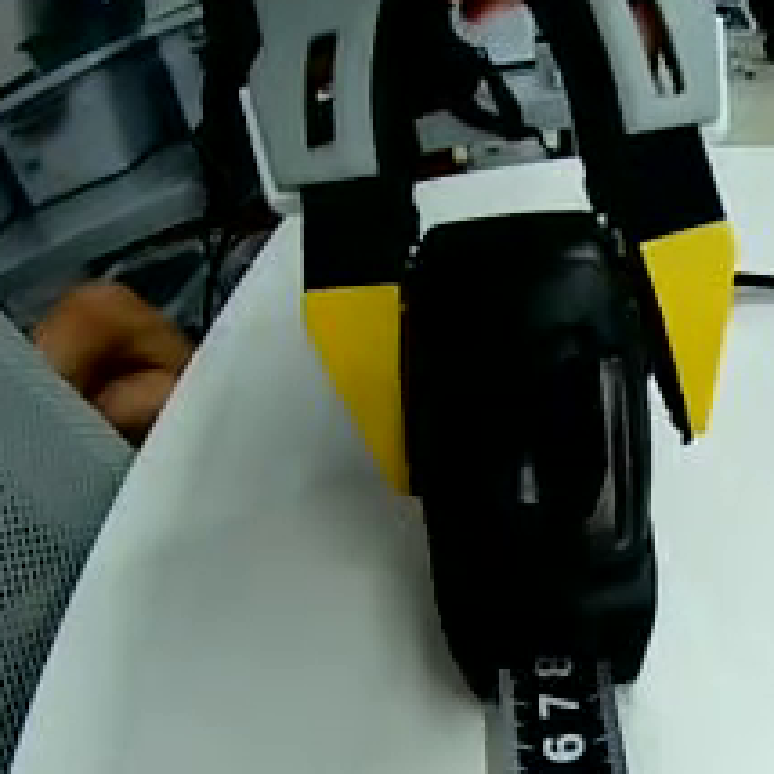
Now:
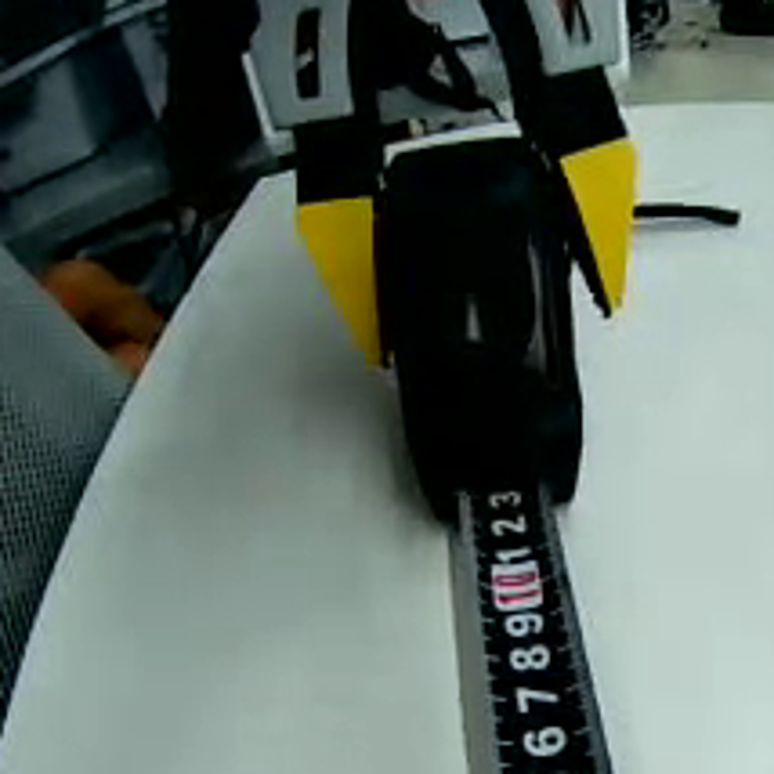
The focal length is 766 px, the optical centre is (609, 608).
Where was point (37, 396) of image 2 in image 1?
[31, 459]
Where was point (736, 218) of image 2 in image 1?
out of view
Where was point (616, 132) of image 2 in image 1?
[712, 212]
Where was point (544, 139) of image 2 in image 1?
[617, 213]
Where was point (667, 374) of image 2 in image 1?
[748, 497]
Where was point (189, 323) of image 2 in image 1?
[200, 386]
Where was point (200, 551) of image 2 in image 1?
[197, 695]
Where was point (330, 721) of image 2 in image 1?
out of view
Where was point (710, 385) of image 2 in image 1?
out of view
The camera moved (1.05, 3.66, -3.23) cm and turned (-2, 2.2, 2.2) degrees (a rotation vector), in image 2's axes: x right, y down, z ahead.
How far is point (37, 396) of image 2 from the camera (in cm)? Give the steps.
In image 1: (31, 459)
Lens distortion: too large to triangulate
Depth by eye ~ 23.1 cm
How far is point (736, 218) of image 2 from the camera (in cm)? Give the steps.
In image 1: out of view, so can't triangulate
Depth by eye ~ 31.4 cm
